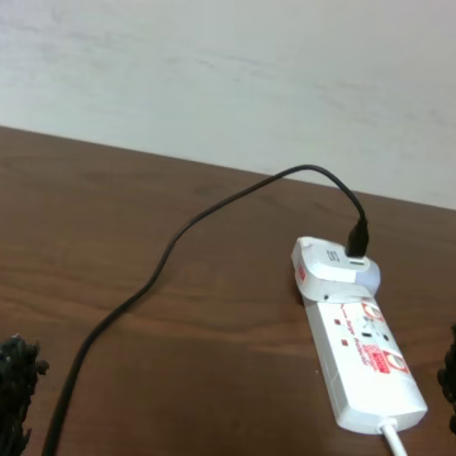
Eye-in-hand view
For a 3cm opening, is the socket narrow enough? Yes or no?
no
Estimate the distance from the camera to the socket. Report lengths in centimetres. A rough figure will do. Just the number.
31
